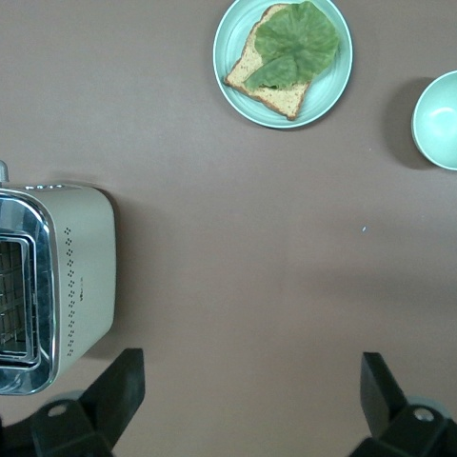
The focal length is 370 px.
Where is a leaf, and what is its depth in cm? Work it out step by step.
Position in the image: (297, 42)
Edges: (246, 86), (327, 18)
Size in the image = sqrt((327 - 246)^2 + (86 - 18)^2) = 106 px
Actual size ≈ 14.7 cm
Distance = focal length * actual size / size in the image = 370 * 14.7 / 106 = 51.3 cm
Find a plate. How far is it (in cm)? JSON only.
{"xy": [328, 90], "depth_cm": 54.3}
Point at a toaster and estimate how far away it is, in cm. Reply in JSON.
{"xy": [43, 254], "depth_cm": 41.8}
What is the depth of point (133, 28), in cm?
54.2
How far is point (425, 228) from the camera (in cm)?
58.0
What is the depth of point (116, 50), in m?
0.55
